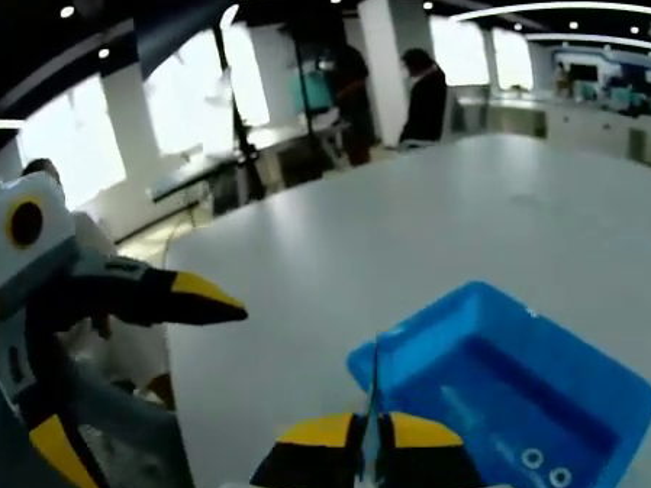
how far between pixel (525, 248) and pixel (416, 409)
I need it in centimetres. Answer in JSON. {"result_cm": 25.9}
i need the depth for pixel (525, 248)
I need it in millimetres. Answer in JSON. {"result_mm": 324}
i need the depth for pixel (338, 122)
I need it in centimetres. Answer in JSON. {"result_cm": 234.6}
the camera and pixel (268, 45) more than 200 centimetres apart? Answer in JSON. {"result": true}
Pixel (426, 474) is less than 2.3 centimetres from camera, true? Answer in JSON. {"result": false}
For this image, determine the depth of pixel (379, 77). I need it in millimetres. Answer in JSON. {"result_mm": 3772}
